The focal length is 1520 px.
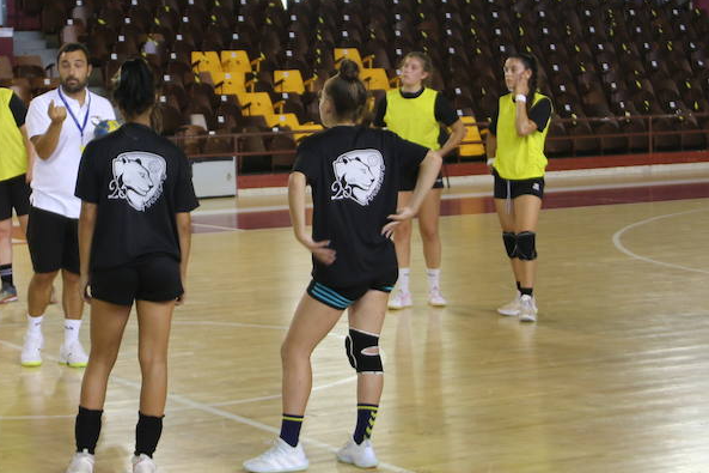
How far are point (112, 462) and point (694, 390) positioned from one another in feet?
10.6

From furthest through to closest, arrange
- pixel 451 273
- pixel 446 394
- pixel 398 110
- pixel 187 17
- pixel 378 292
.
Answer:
pixel 187 17 → pixel 451 273 → pixel 398 110 → pixel 446 394 → pixel 378 292

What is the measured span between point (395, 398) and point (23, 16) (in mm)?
20086

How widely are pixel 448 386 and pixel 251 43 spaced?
61.3ft

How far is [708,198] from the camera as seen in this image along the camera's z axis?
21087 millimetres

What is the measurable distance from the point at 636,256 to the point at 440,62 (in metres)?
13.2

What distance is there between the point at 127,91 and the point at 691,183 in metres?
18.9

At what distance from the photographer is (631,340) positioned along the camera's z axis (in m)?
9.83

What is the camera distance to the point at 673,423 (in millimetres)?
7498

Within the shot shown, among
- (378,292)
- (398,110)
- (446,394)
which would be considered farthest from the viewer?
(398,110)

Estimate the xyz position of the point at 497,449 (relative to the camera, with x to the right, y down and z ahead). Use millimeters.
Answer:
(637, 954, 6958)

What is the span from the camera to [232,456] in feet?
22.4

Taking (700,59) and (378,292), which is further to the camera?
(700,59)

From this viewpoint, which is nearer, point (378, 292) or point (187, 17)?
point (378, 292)

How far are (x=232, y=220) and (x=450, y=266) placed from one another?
551cm

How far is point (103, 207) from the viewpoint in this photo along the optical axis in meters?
6.02

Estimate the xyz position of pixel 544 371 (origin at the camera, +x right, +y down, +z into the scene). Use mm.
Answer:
(1072, 766, 8834)

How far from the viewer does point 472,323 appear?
10560mm

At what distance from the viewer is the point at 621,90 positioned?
2796 centimetres

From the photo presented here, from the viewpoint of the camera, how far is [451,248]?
49.8 ft

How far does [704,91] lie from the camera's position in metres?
29.3

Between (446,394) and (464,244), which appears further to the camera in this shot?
(464,244)

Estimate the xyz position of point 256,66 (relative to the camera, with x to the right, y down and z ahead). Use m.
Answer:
(-1.67, -2.90, 25.83)
